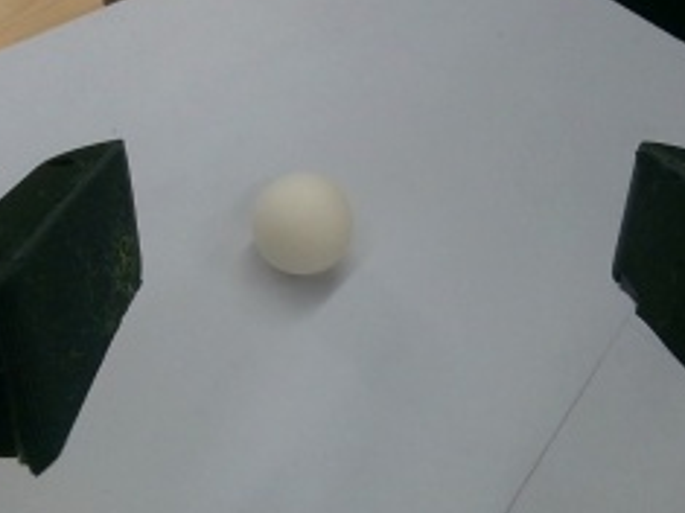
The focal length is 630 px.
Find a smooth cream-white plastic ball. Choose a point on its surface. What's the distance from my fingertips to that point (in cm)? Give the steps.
Where the fingertips would meet: pixel (365, 205), depth ≈ 10.8 cm
Smooth cream-white plastic ball: pixel (301, 214), depth ≈ 23.4 cm
Forward = object depth − fingertip depth = 23.4 − 10.8 = 12.6 cm
Right of the fingertips ≈ -1.8 cm
Down from the fingertips ≈ -0.2 cm
Straight-line distance = √(forward² + right² + down²) = √(12.6² + (-1.8)² + (-0.2)²) = 12.7 cm
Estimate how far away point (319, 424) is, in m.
0.23
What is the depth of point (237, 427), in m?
0.22
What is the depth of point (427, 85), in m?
0.35
